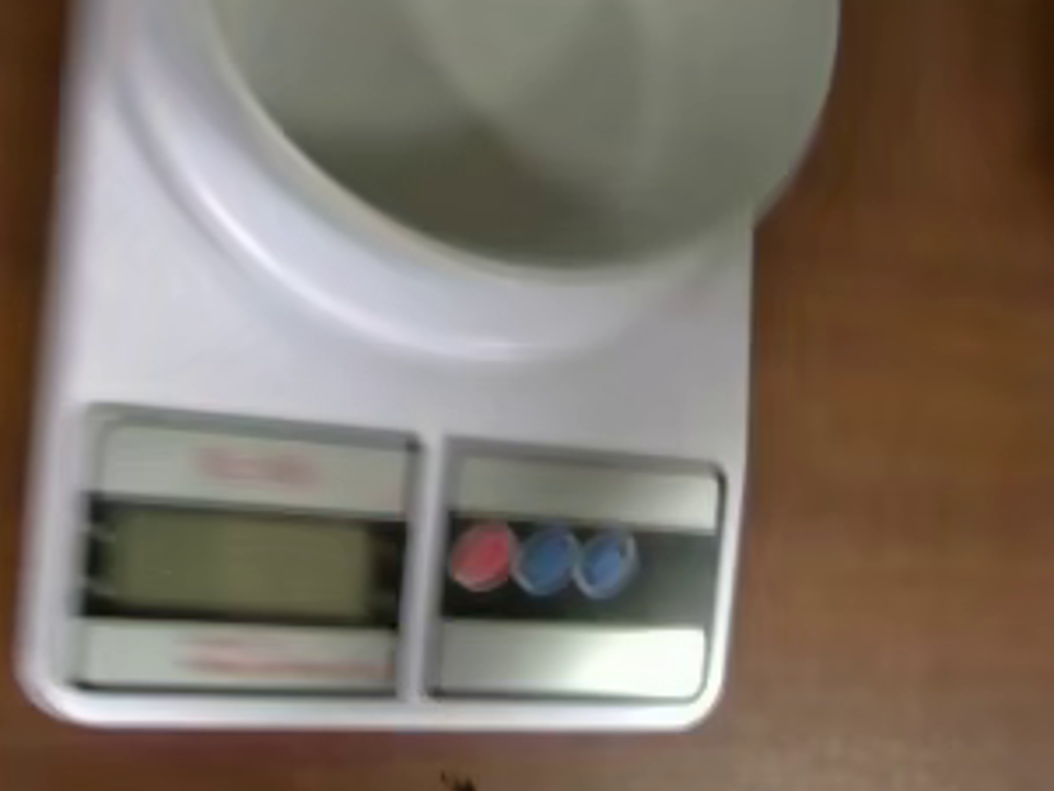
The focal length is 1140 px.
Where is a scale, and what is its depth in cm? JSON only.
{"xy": [393, 432], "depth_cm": 23.7}
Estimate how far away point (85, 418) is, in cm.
21.7
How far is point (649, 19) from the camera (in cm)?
23.9
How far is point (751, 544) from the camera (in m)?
0.288
